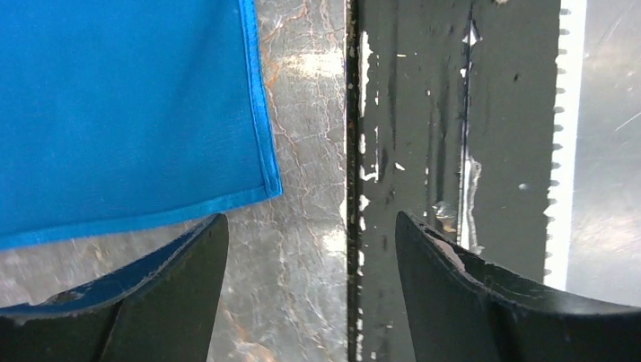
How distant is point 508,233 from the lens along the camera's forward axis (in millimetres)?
230

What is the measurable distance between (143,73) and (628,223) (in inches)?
11.65

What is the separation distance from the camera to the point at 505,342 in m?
0.064

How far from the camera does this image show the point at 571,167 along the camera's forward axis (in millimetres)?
228

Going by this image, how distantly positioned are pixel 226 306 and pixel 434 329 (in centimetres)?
15.6

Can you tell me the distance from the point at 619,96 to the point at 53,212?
0.329 metres

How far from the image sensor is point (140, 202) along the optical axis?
0.700 feet

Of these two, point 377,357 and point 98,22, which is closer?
point 98,22

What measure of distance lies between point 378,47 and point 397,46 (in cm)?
1.1

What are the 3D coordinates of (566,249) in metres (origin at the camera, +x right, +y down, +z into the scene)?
(0.148, 0.041, 0.235)

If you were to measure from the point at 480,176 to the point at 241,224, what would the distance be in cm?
14.1

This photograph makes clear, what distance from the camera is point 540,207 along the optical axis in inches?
9.05

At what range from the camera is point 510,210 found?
0.228m

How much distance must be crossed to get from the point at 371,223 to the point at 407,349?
8.2 cm

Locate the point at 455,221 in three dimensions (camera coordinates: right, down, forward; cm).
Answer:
(7.9, 2.4, 22.9)

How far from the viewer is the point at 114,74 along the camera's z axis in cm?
20.4

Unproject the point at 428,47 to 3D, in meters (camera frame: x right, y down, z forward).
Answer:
(0.060, -0.074, 0.215)

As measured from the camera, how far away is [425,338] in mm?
109

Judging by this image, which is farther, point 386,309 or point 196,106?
point 386,309

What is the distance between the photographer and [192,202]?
21.6 cm
